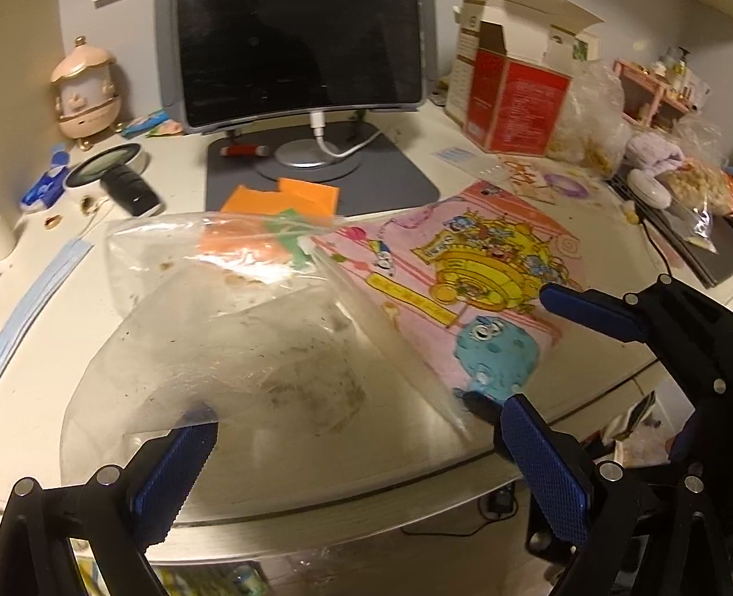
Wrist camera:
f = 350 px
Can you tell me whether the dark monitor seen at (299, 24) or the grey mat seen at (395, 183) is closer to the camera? Pretty sure it's the dark monitor.
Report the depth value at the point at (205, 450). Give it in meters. Somewhere near 0.093 meters.
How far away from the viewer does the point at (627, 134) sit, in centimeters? Roughly 34.7 centimeters.
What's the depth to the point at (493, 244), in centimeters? It's roughly 22.6 centimeters from the lens.
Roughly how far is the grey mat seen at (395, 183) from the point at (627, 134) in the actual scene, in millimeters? Around 361 millimeters.
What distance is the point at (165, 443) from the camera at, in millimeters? Approximately 78 millimeters.
